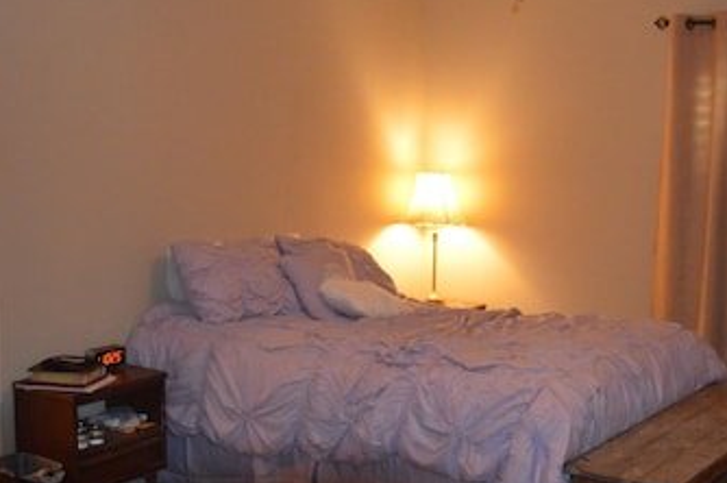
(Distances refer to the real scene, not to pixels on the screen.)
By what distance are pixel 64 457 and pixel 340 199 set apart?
2216 mm

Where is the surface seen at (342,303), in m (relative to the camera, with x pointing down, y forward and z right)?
(0.27, 4.79, -0.09)

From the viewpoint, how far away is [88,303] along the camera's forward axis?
452 cm

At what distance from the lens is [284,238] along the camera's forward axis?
514cm

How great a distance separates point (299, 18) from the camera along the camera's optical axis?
17.8ft

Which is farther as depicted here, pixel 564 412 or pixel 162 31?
pixel 162 31

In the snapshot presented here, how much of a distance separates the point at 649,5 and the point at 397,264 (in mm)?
2063

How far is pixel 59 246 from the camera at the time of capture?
4.40 metres

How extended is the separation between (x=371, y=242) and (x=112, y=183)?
5.98 feet

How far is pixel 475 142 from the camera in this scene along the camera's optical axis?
6156mm

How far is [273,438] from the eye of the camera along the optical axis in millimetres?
4122

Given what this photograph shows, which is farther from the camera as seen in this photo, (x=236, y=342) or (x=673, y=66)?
(x=673, y=66)

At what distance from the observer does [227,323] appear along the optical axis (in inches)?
181

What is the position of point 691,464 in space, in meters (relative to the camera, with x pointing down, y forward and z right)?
(0.72, 3.38, 1.06)

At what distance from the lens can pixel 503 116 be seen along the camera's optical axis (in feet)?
19.8

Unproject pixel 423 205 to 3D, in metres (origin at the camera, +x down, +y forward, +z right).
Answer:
(-0.21, 6.19, 0.35)

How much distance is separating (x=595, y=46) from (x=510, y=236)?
1.18 m

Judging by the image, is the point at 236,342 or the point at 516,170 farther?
the point at 516,170

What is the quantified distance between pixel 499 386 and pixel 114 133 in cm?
201

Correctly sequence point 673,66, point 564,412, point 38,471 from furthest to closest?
point 673,66
point 38,471
point 564,412

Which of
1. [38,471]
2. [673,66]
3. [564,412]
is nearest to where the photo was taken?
[564,412]

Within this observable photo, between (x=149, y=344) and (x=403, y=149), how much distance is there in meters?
2.23

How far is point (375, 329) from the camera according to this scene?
4500mm
